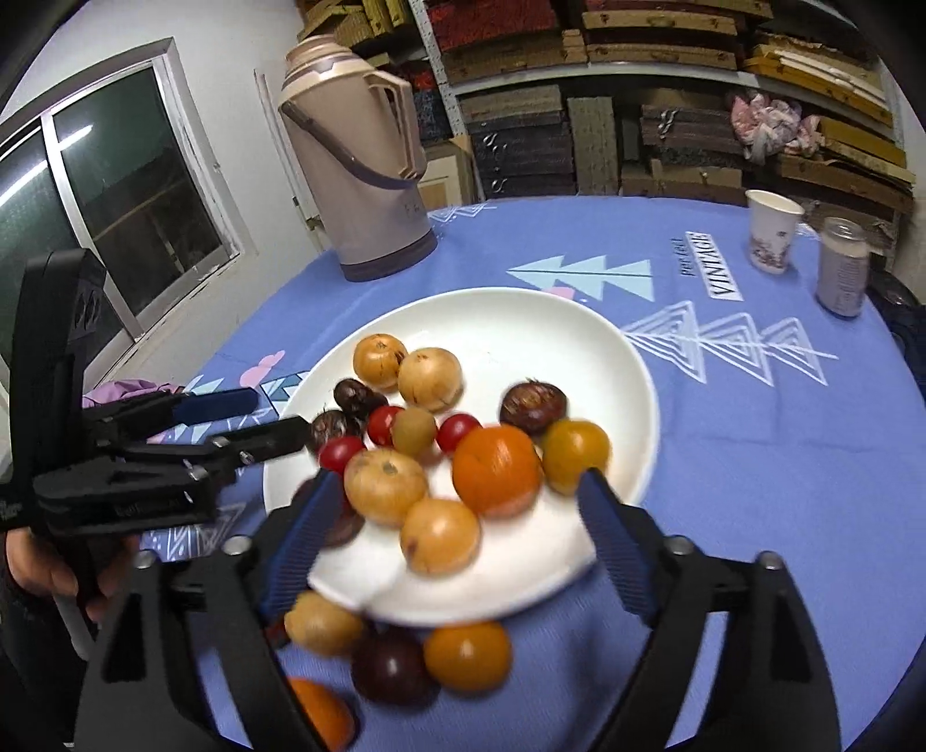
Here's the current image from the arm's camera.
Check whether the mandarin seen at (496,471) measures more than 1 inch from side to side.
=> Yes
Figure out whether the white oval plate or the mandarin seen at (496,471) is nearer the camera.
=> mandarin
